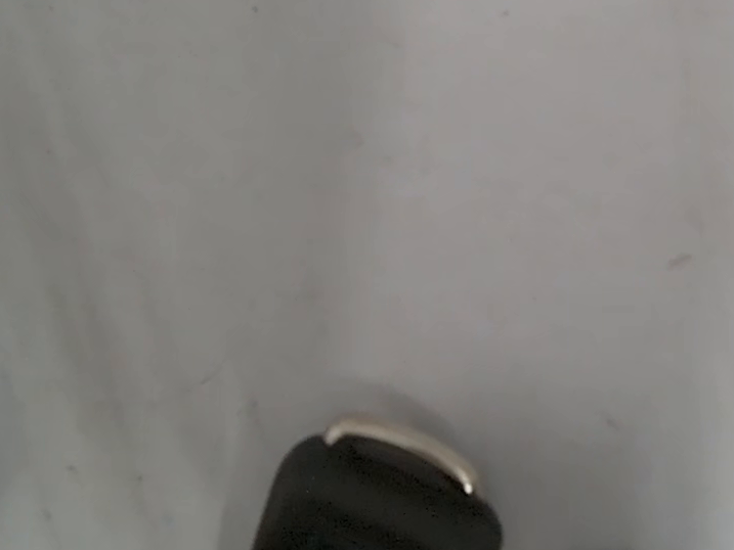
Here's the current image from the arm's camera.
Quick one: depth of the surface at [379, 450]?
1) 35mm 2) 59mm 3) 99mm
3) 99mm

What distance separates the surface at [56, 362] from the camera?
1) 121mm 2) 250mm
1) 121mm

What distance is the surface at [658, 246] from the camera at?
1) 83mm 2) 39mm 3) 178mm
1) 83mm

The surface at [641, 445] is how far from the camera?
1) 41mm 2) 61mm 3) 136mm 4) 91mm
4) 91mm

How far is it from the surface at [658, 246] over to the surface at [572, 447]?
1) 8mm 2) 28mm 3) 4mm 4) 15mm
2) 28mm

